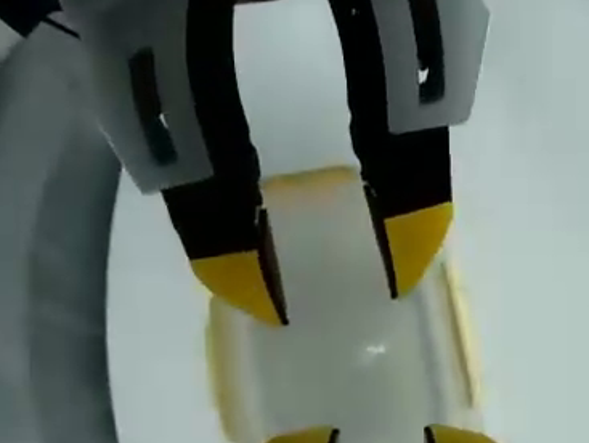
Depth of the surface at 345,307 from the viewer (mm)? 209 millimeters.
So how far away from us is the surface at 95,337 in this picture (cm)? 26.0 centimeters.
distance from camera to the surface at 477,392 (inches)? 6.7 inches.
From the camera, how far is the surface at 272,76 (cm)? 31.6 centimeters.
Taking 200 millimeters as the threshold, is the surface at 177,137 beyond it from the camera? Nope.
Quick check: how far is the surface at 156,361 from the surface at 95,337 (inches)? 3.7 inches.
